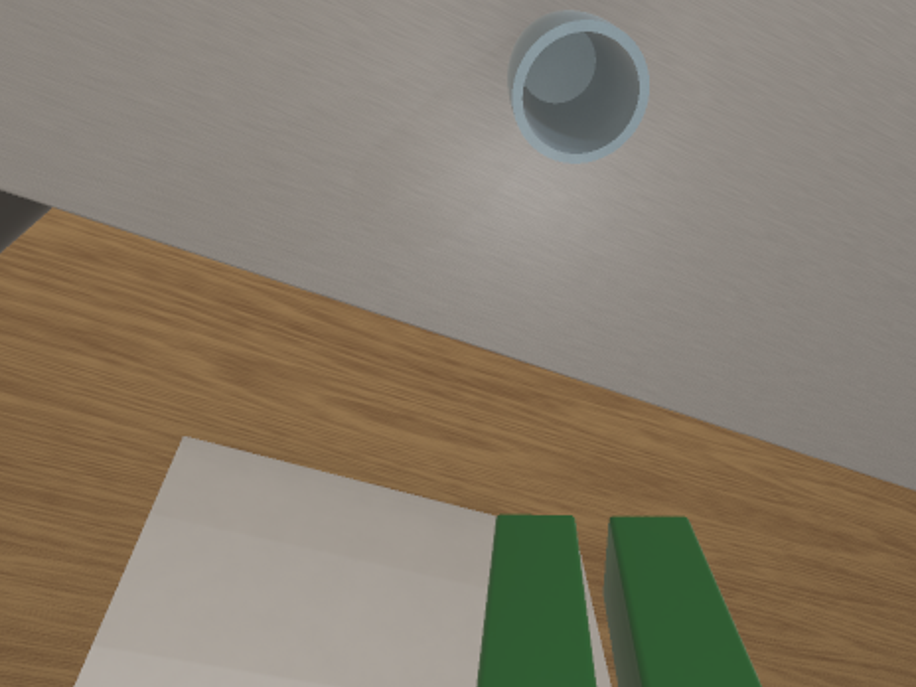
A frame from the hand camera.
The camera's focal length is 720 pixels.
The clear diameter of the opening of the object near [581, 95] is 0.04 m.
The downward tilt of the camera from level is 58 degrees.
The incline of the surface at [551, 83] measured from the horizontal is 0 degrees.
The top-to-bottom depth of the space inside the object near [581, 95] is 0.05 m.
